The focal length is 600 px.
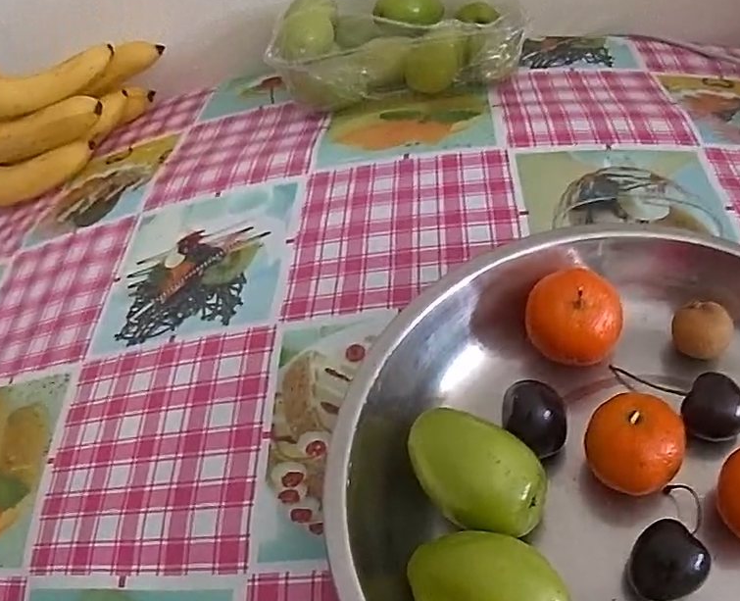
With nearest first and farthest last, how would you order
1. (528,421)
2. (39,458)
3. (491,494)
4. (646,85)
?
(491,494) → (528,421) → (39,458) → (646,85)

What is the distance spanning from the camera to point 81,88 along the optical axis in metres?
0.48

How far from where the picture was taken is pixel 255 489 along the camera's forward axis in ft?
0.78

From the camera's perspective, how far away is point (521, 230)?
1.019ft

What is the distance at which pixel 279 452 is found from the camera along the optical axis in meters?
0.25

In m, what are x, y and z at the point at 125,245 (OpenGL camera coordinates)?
(-0.165, 0.045, -0.386)

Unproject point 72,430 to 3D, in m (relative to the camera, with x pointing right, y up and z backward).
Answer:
(-0.160, -0.058, -0.288)

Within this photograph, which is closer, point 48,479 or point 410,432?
point 410,432

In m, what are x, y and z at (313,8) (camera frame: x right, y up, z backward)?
(-0.053, 0.230, -0.432)

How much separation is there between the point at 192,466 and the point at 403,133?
0.25m

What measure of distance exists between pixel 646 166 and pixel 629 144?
2.4 centimetres

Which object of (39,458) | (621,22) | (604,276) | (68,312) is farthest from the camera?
(621,22)

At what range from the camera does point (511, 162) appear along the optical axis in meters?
0.35

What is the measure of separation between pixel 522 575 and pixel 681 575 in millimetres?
54

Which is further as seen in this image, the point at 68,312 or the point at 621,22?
the point at 621,22

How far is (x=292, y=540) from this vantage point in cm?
21.8

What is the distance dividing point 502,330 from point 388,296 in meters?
0.07

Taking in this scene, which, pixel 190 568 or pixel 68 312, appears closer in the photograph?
pixel 190 568

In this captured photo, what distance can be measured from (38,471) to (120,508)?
2.69 inches

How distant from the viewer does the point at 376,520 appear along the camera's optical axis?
0.20m

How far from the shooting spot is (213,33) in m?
0.52

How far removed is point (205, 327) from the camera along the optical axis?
31.1cm

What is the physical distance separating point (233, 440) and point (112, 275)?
0.17m
